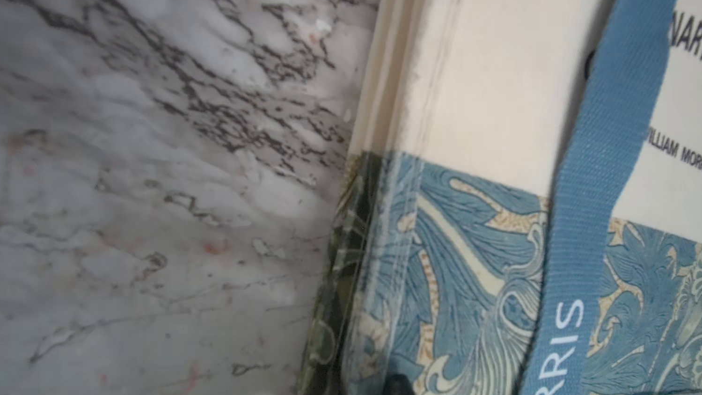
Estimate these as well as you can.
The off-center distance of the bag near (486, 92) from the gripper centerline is four centimetres right.
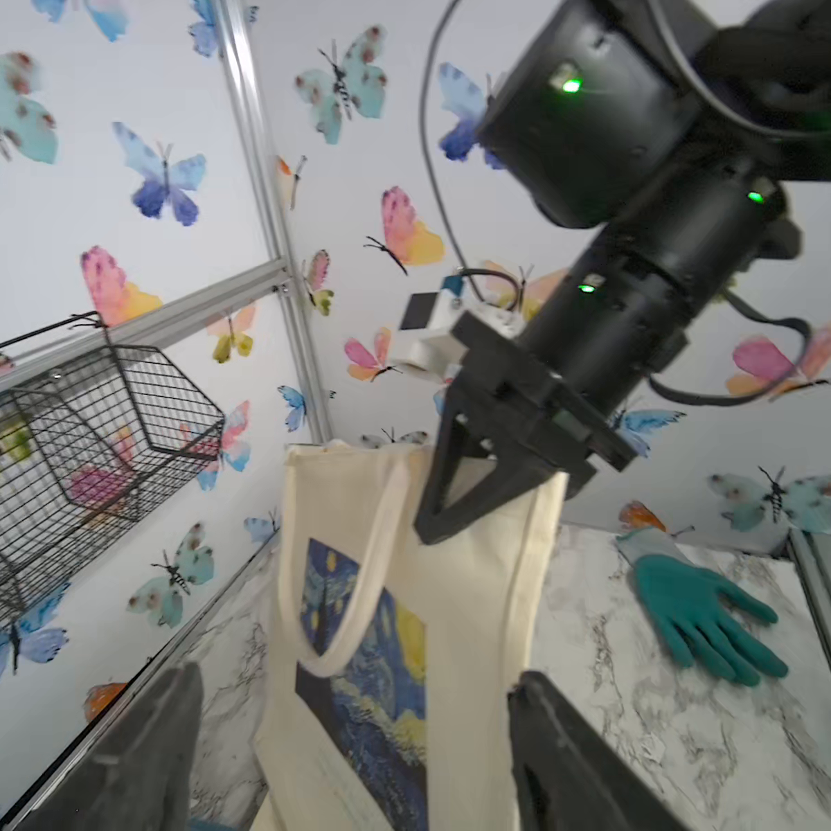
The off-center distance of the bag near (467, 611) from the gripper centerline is six centimetres right.
